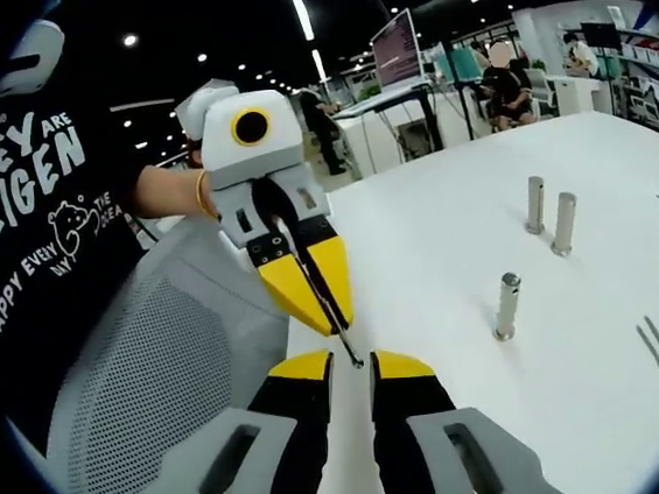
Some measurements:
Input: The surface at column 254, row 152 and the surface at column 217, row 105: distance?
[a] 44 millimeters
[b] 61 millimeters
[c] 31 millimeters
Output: a
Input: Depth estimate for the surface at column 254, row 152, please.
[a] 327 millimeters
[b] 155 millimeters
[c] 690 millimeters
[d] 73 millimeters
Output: b
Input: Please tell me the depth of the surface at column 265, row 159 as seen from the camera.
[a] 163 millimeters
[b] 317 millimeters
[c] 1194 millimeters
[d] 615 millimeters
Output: a
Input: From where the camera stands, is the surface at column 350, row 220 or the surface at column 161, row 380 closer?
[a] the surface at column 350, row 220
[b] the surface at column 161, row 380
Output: b
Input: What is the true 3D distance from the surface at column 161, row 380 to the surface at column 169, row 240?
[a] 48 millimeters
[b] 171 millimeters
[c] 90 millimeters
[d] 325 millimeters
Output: b
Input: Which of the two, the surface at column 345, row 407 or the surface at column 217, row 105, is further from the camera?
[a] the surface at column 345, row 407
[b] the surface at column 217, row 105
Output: a
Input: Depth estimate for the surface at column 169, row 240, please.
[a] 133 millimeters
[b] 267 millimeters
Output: b
